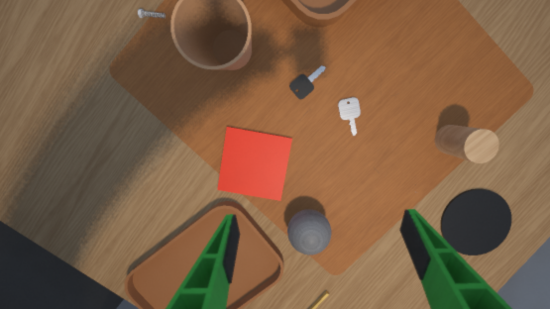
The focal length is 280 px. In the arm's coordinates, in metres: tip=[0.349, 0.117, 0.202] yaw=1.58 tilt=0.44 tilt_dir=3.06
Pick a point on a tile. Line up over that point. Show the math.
Tile: at (254, 163)
Spot straight below the gripper: (296, 147)
Error right in the picture ≈ -0.059 m
Error up in the picture ≈ -0.020 m
Picture right, in the arm's axes = (cos(yaw), sin(yaw)) = (cos(1.58), sin(1.58)) = (-0.009, 1.000)
Picture up, in the arm's axes = (-sin(yaw), cos(yaw)) = (-1.000, -0.009)
Move = error right × picture right + error up × picture up = -0.059 × (-0.009, 1.000) + (-0.020) × (-1.000, -0.009) = (0.021, -0.059) m
Target = tip + move = (0.349, 0.117) + (0.021, -0.059) = (0.370, 0.058) m
Distance to move = √(0.021² + (-0.059)²) = 0.063 m
Lined up before the move (within 0.02 m)? 0.063 ≥ 0.02, so no
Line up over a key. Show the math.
Key: at (304, 83)
Spot straight below the gripper: (296, 147)
Error right in the picture ≈ 0.014 m
Error up in the picture ≈ 0.086 m
Picture right, in the arm's axes = (cos(yaw), sin(yaw)) = (cos(1.58), sin(1.58)) = (-0.009, 1.000)
Picture up, in the arm's axes = (-sin(yaw), cos(yaw)) = (-1.000, -0.009)
Move = error right × picture right + error up × picture up = 0.014 × (-0.009, 1.000) + 0.086 × (-1.000, -0.009) = (-0.086, 0.013) m
Target = tip + move = (0.349, 0.117) + (-0.086, 0.013) = (0.263, 0.130) m
Distance to move = √((-0.086)² + 0.013²) = 0.087 m
Lined up before the move (within 0.02 m)? 0.087 ≥ 0.02, so no
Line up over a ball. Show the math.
Ball: at (309, 232)
Spot straight below the gripper: (296, 147)
Error right in the picture ≈ 0.010 m
Error up in the picture ≈ -0.099 m
Picture right, in the arm's axes = (cos(yaw), sin(yaw)) = (cos(1.58), sin(1.58)) = (-0.009, 1.000)
Picture up, in the arm's axes = (-sin(yaw), cos(yaw)) = (-1.000, -0.009)
Move = error right × picture right + error up × picture up = 0.010 × (-0.009, 1.000) + (-0.099) × (-1.000, -0.009) = (0.099, 0.011) m
Target = tip + move = (0.349, 0.117) + (0.099, 0.011) = (0.448, 0.128) m
Distance to move = √(0.099² + 0.011²) = 0.100 m
Lined up before the move (within 0.02 m)? 0.100 ≥ 0.02, so no
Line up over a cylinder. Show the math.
Cylinder: at (467, 143)
Spot straight below the gripper: (296, 147)
Error right in the picture ≈ 0.196 m
Error up in the picture ≈ 0.006 m
Picture right, in the arm's axes = (cos(yaw), sin(yaw)) = (cos(1.58), sin(1.58)) = (-0.009, 1.000)
Picture up, in the arm's axes = (-sin(yaw), cos(yaw)) = (-1.000, -0.009)
Move = error right × picture right + error up × picture up = 0.196 × (-0.009, 1.000) + 0.006 × (-1.000, -0.009) = (-0.008, 0.196) m
Target = tip + move = (0.349, 0.117) + (-0.008, 0.196) = (0.341, 0.313) m
Distance to move = √((-0.008)² + 0.196²) = 0.196 m
Lined up before the move (within 0.02 m)? 0.196 ≥ 0.02, so no
